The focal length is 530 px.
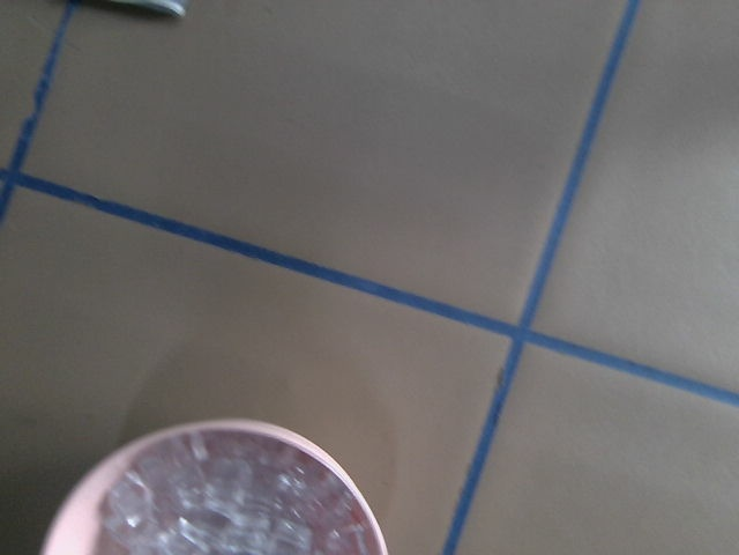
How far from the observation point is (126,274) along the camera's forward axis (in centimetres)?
40.3

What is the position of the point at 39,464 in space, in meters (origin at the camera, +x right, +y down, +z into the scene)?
(-0.249, 0.142, 0.400)

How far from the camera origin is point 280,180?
406mm

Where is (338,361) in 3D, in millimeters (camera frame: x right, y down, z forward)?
(-24, 65, 406)

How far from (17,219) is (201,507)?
0.254 meters

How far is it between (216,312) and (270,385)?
0.226ft

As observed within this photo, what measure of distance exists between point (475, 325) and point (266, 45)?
0.266m

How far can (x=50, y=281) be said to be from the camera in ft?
1.318

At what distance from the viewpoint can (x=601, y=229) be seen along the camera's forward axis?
41.2cm

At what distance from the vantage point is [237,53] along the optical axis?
1.331ft

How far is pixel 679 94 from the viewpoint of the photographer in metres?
0.415

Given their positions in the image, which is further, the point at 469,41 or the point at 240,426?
the point at 469,41

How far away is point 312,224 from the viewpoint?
0.406m

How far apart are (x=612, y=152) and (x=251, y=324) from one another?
0.308 meters

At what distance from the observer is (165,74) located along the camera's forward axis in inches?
15.92

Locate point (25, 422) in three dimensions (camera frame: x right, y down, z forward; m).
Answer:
(-0.260, 0.111, 0.401)

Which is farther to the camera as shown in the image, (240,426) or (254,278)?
(254,278)

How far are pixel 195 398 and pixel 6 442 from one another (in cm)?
14.6

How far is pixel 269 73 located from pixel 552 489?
15.11 inches

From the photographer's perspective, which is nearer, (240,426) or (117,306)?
(240,426)

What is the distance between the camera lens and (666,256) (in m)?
0.413
